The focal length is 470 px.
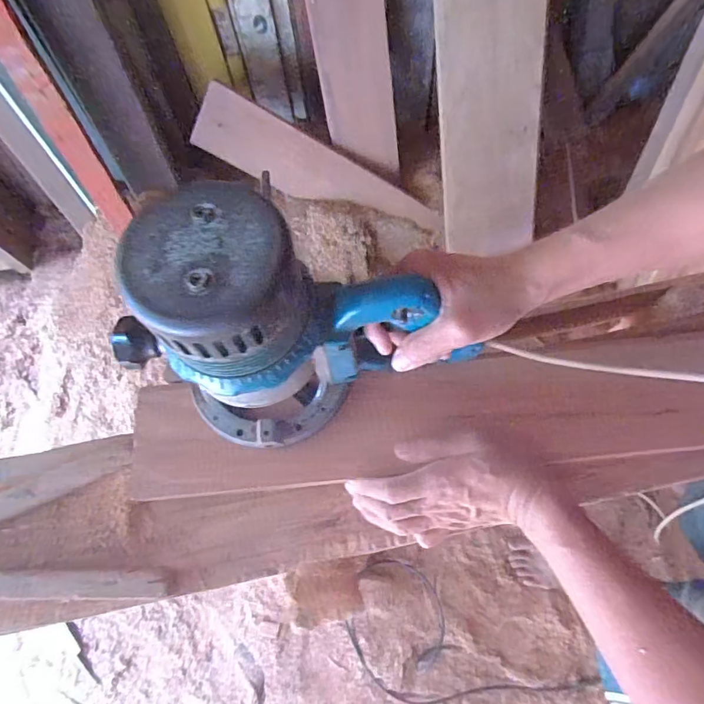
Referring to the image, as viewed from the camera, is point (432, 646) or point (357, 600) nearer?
point (357, 600)

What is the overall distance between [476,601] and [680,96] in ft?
3.519

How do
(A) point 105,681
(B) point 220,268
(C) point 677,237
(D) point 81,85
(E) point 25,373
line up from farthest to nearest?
(E) point 25,373 → (A) point 105,681 → (D) point 81,85 → (C) point 677,237 → (B) point 220,268

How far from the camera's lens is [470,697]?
0.982m

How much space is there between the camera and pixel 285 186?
1.075 meters

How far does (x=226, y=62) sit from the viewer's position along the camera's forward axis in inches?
39.51

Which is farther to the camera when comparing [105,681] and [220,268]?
[105,681]

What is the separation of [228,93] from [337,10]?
11.09 inches

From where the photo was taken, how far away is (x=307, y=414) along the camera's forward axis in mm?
426

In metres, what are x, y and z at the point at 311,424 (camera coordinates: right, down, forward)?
(-0.036, 0.065, 0.426)

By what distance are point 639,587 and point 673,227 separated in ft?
0.798

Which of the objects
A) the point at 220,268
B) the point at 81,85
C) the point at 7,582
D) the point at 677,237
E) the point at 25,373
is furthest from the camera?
the point at 25,373

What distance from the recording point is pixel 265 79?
1063mm

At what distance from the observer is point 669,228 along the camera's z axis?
325mm

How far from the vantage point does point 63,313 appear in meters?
1.117

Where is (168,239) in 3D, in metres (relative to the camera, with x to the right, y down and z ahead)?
(-0.105, -0.065, 0.271)

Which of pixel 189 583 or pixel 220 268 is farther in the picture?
pixel 189 583

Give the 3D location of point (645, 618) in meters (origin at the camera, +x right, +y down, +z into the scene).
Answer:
(0.181, 0.164, 0.291)

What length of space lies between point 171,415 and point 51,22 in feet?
2.478

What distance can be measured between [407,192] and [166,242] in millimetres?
924

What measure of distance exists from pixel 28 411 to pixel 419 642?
1062 mm

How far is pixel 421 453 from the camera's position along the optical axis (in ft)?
1.355

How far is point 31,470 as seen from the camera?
45.5cm
